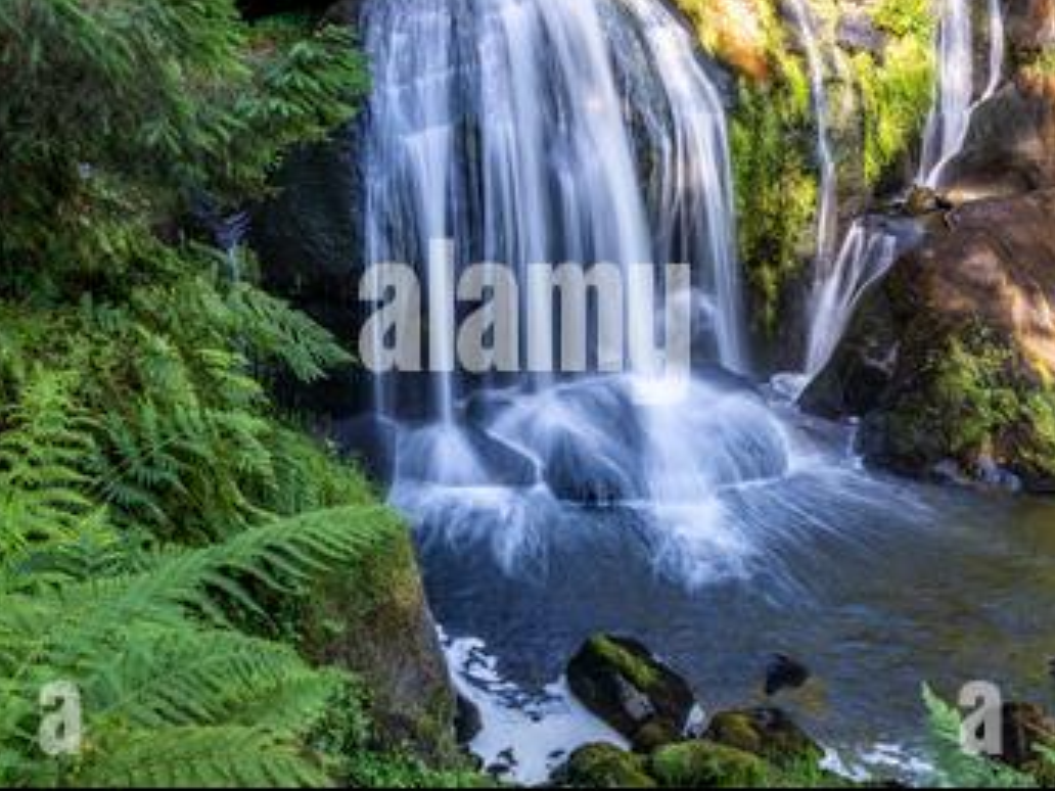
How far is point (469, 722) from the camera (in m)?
6.342
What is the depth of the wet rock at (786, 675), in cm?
706.6
